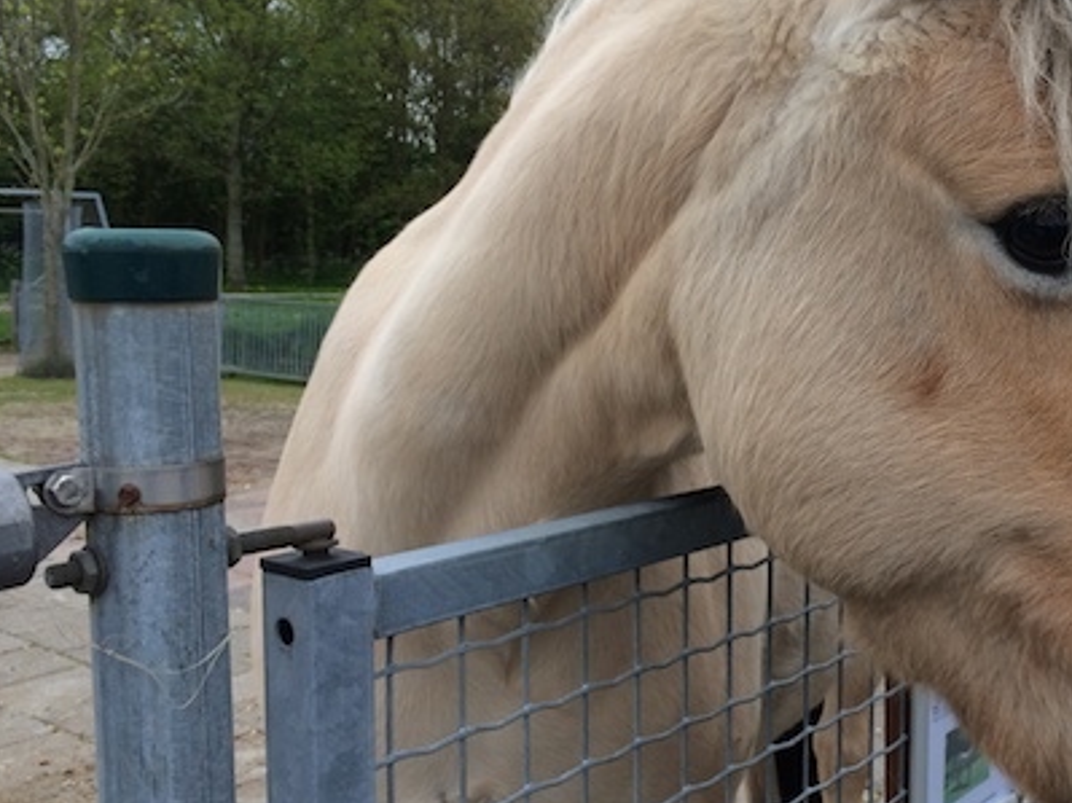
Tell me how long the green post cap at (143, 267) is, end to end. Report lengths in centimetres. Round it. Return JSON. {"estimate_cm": 8}
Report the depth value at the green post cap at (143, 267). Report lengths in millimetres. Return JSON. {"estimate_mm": 879}
